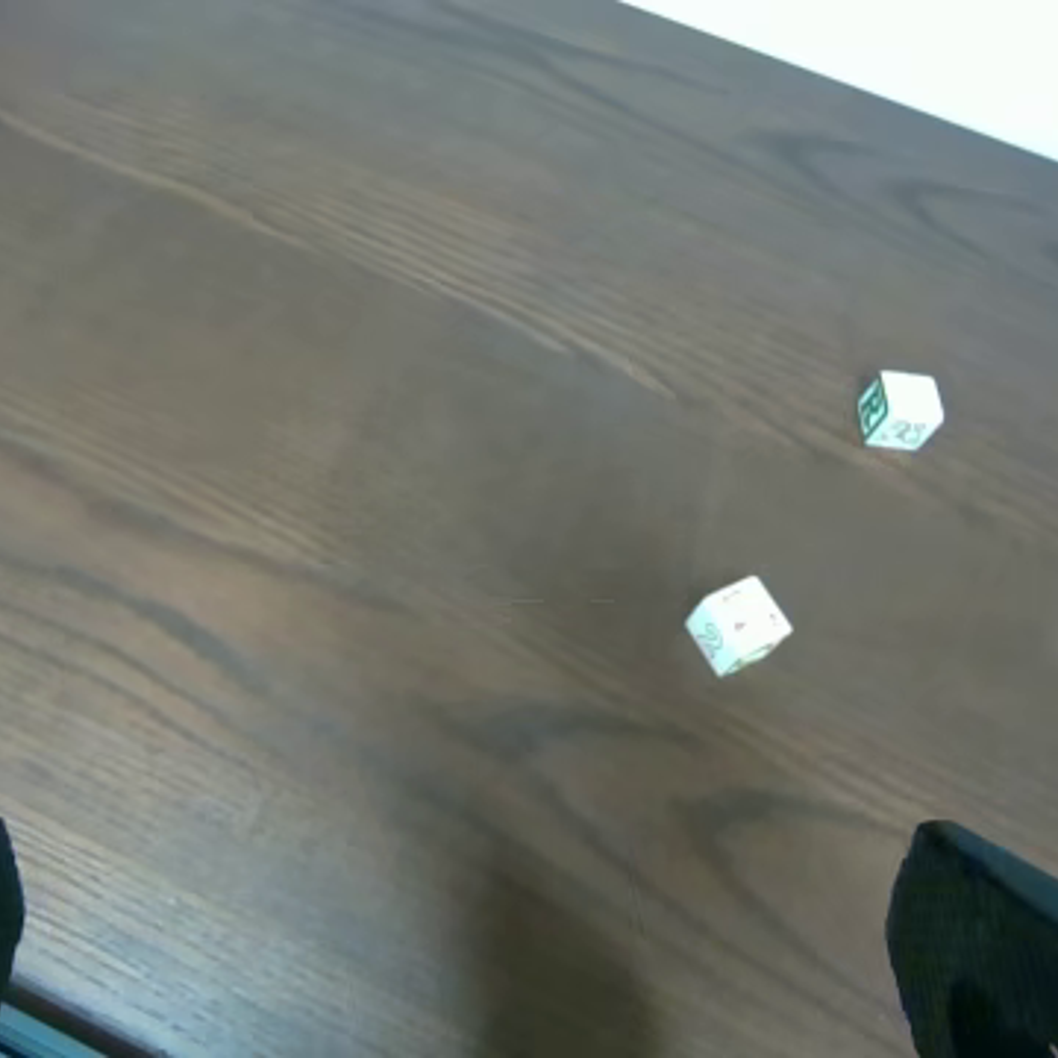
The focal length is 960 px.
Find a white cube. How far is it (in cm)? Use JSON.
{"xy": [739, 627], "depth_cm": 42.5}
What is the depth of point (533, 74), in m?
0.65
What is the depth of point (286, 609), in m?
0.43
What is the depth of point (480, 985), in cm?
36.4
